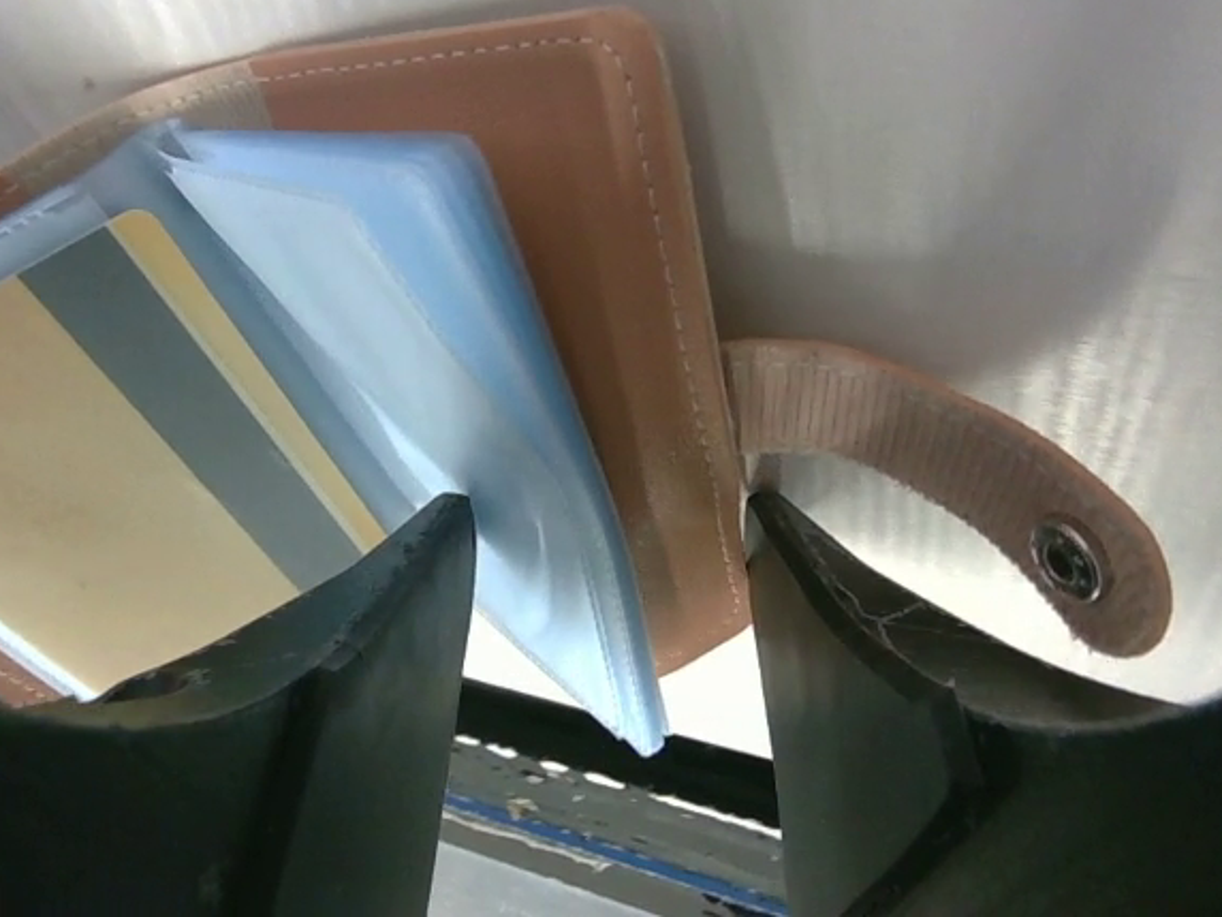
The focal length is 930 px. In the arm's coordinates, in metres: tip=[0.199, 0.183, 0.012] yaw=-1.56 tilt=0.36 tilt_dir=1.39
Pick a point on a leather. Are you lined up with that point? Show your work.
Leather: pixel (550, 84)
Spot straight below the gripper: (607, 511)
Error right in the image ≈ -0.005 m
Error up in the image ≈ 0.073 m
Image right, in the arm's axes = (cos(yaw), sin(yaw)) = (cos(-1.56), sin(-1.56)) = (0.011, -1.000)
Image up, in the arm's axes = (-sin(yaw), cos(yaw)) = (1.000, 0.011)
Move = error right * image right + error up * image up = -0.005 * (0.011, -1.000) + 0.073 * (1.000, 0.011) = (0.073, 0.006) m
Target = tip + move = (0.199, 0.183) + (0.073, 0.006) = (0.272, 0.189) m
Length of the move = sqrt(0.073^2 + 0.006^2) = 0.073 m
Lined up (within 0.02 m)? 0.073 >= 0.02, so no
